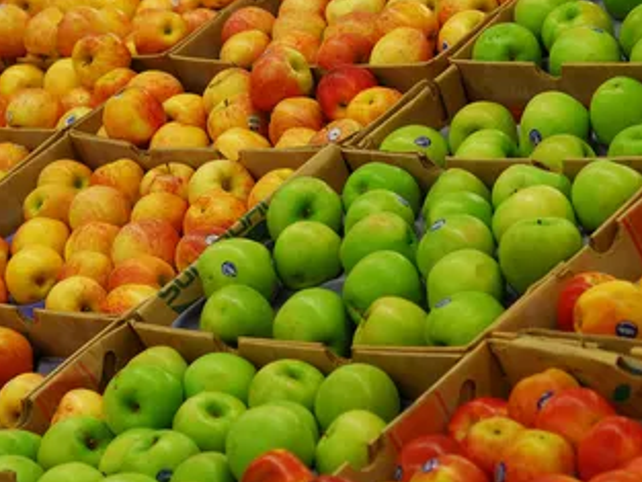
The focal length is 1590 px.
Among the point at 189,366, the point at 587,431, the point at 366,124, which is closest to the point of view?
the point at 587,431

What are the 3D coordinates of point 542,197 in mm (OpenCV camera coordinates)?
(321, -62, 2310)

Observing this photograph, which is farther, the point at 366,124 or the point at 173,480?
the point at 366,124

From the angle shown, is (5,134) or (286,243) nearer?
(286,243)

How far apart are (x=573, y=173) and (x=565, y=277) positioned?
0.33 meters

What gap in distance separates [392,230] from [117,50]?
1191 millimetres

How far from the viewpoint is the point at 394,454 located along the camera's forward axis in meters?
1.90

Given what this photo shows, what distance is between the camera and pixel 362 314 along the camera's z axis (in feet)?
7.48

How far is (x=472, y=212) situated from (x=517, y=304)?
32 cm

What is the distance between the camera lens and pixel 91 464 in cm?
212

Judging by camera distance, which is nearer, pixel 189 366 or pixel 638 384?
pixel 638 384

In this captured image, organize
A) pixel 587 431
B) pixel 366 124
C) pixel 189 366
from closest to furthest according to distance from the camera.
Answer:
pixel 587 431, pixel 189 366, pixel 366 124

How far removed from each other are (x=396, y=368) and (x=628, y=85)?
0.74 metres

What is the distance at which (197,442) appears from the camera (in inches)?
81.7

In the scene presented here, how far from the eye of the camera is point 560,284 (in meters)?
2.13

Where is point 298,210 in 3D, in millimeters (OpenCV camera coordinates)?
(-36, -49, 2507)

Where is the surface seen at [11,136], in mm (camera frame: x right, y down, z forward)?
(-649, -219, 3311)

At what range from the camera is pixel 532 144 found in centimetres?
259

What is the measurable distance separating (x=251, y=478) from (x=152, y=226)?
0.99 m

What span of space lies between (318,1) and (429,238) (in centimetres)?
114

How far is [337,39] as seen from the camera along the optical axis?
3.08 metres

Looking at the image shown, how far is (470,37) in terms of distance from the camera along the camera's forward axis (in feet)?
9.73

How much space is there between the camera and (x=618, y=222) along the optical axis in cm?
218
